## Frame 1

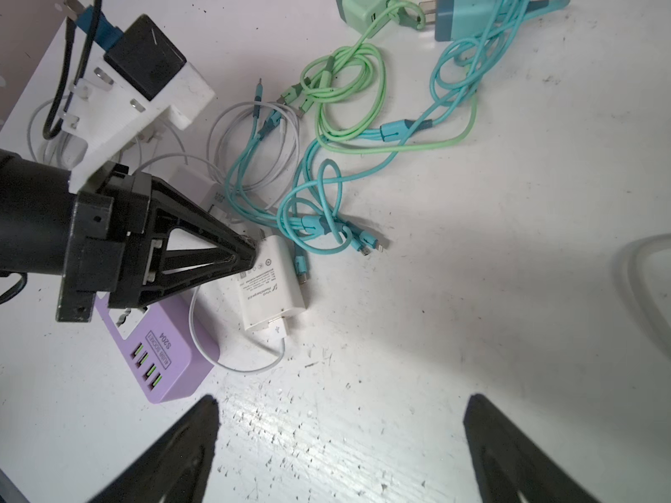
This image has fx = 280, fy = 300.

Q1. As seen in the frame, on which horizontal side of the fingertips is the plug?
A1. right

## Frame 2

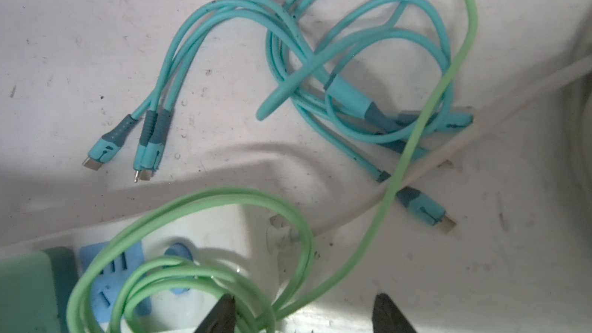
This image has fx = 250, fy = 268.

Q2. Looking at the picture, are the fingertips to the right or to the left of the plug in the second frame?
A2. right

